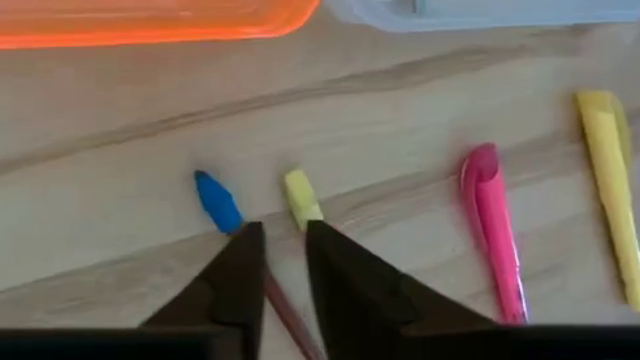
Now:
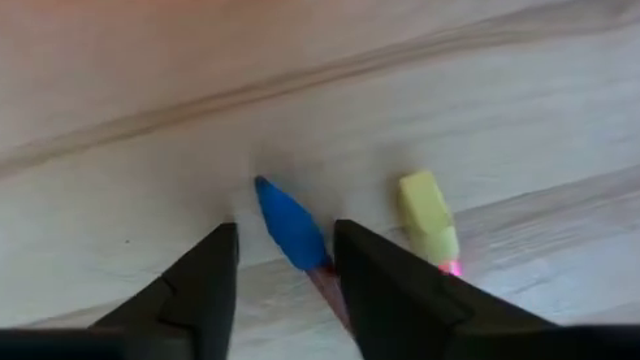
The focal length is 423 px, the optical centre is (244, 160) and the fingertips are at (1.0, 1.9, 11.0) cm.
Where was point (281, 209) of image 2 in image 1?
[214, 193]
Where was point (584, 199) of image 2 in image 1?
[396, 191]
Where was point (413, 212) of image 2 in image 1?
[293, 195]
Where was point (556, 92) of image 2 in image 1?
[371, 124]
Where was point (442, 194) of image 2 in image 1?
[310, 184]
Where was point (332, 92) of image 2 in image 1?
[240, 119]
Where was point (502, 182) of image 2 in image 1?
[347, 179]
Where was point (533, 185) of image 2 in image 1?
[365, 181]
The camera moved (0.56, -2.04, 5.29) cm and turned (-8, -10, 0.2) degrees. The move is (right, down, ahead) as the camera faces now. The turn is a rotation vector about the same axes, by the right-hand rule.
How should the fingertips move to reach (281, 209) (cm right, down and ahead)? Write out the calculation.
Same point in image 1: (214, 193)
Lens distortion: small
Without the rotation = (214, 193) rotated by (8, 10, -0.2) degrees = (288, 134)
Disparity in y = 134 - 209 = -75 px
Pixels from centre = 134 - 160 = -26 px
Depth = (focal length * move down - pixels from centre * move ahead) / disparity = (423 * (-2.04) - (-26) * 5.29) / (-75) = (-862.92 - (-137.54)) / (-75) = -725.38 / (-75) = 9.7 cm
Right of the camera = (x - centre x) * depth / focal length = (281 - 244) * 9.7 / 423 = 0.8 cm
Down from the camera = (y - centre y) * depth / focal length = (209 - 160) * 9.7 / 423 = 1.1 cm
Offset = (right, down, depth) - fingertips = (0.8, 1.1, 9.7) - (1.0, 1.9, 11.0) = (-0.2, -0.8, -1.3) cm
Between the fingers? maybe
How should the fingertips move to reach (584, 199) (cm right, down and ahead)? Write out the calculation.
Same point in image 1: (396, 191)
Lens distortion: small
Without the rotation = (396, 191) rotated by (8, 10, -0.2) degrees = (486, 131)
Disparity in x = 486 - 584 = -98 px
Pixels from centre = 486 - 244 = 242 px
Depth = (focal length * move right - pixels from centre * move ahead) / disparity = (423 * 0.56 - 242 * 5.29) / (-98) = (236.88 - 1280.18) / (-98) = -1043.3 / (-98) = 10.6 cm
Right of the camera ~ 8.7 cm
Down from the camera ~ 1.0 cm
Offset = (right, down, depth) - fingertips = (8.7, 1.0, 10.6) - (1.0, 1.9, 11.0) = (7.7, -0.9, -0.4) cm
Between the fingers? no
